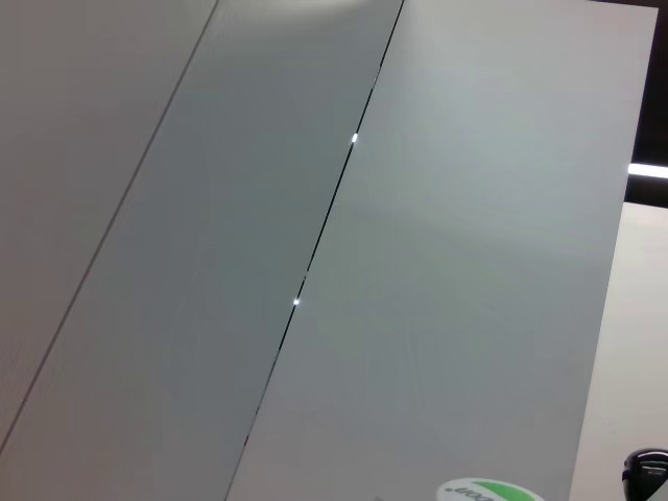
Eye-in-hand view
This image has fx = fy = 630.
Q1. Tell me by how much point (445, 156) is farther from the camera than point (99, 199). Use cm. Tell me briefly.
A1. 43.3 centimeters behind.

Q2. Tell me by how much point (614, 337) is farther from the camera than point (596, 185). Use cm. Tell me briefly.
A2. 169.5 centimeters behind.

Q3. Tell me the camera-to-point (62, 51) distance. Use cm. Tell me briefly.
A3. Roughly 46.9 centimeters from the viewpoint.

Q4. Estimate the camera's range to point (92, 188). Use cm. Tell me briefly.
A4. Estimated at 51.7 centimeters.

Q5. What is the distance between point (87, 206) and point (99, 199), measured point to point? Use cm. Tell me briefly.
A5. My estimate is 1.5 centimeters.

